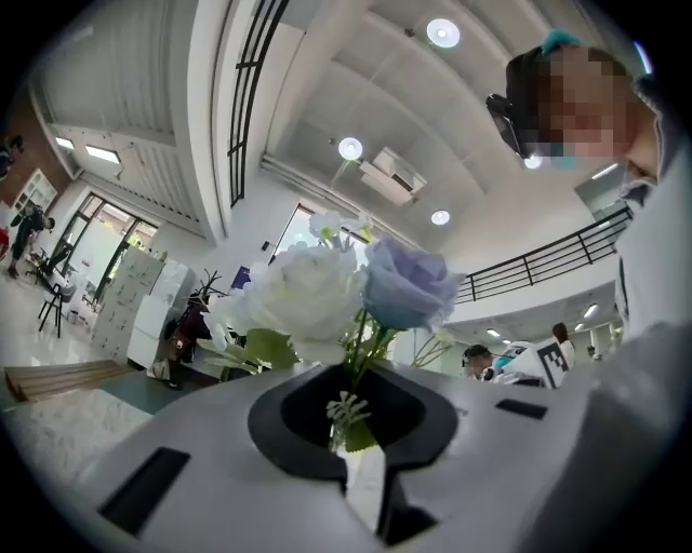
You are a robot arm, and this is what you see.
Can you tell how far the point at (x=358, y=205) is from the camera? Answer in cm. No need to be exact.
Roughly 429 cm

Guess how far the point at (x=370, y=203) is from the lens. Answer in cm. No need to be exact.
Roughly 507 cm

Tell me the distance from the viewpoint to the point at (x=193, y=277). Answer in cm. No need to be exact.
Roughly 219 cm

